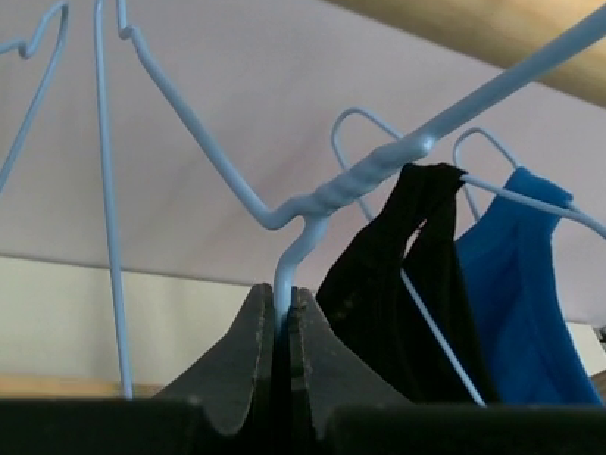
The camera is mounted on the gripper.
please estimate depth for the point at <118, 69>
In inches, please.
18.7 in

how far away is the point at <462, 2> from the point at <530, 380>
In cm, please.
29.7 cm

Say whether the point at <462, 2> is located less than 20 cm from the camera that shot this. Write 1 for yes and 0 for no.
1

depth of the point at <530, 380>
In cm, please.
34.4 cm

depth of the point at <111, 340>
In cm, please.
63.1 cm

